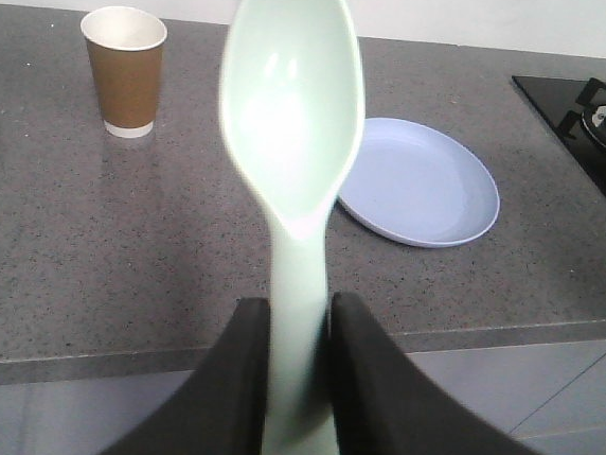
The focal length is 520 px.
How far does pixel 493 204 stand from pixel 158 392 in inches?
17.17

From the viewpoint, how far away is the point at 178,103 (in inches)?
27.38

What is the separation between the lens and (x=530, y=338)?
0.585 m

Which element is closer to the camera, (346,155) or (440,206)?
(346,155)

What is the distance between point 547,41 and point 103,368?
3.206 feet

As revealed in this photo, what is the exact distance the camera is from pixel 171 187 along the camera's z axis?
59.0cm

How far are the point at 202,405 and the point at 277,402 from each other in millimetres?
38

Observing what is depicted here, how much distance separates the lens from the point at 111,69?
0.549 metres

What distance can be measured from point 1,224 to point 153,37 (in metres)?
0.257

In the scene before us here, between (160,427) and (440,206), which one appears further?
(440,206)

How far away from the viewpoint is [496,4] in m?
0.929

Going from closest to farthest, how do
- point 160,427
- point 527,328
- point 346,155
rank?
point 160,427, point 346,155, point 527,328

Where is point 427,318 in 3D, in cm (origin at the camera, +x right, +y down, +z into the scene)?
(12.8, 9.3, 54.2)

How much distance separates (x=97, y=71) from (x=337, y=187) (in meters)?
0.513

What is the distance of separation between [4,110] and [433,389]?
680 millimetres

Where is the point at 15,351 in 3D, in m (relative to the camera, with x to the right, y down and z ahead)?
(-0.237, 0.102, 0.437)

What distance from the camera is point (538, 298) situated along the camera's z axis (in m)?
0.589

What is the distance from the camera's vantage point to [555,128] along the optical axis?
2.718 ft

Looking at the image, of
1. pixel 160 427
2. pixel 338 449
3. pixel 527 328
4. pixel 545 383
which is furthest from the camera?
pixel 545 383

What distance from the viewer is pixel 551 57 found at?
1.017m

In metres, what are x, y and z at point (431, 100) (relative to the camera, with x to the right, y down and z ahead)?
(0.206, -0.203, 0.824)

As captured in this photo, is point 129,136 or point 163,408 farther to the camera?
point 129,136

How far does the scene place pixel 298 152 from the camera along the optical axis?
133mm
